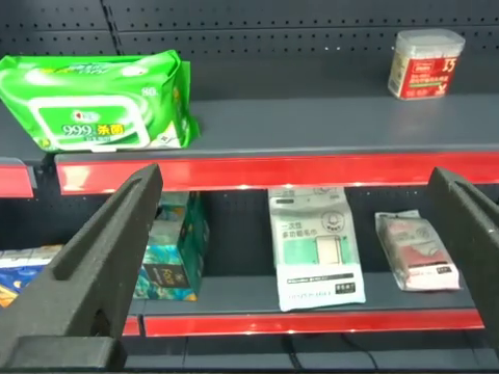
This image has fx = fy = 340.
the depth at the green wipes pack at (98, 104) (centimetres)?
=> 35.8 cm
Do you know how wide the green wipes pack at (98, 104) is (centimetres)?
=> 10.5 cm
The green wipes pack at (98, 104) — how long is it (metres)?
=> 0.205 m
